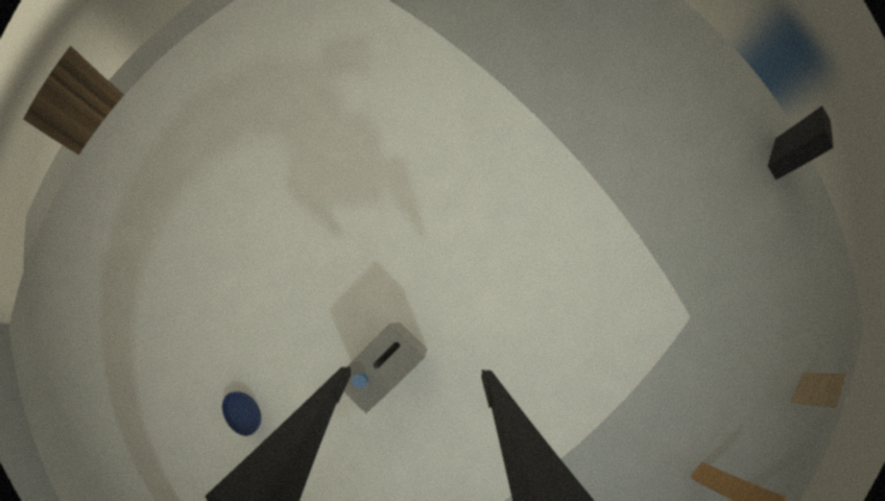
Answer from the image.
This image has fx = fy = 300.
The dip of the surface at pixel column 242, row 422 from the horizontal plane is 1 degree.
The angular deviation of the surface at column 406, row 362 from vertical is 90 degrees.
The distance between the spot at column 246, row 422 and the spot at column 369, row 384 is 7 in.
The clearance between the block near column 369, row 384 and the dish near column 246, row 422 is 5 in.
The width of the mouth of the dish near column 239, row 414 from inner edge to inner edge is 2 in.
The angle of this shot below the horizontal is 78 degrees.
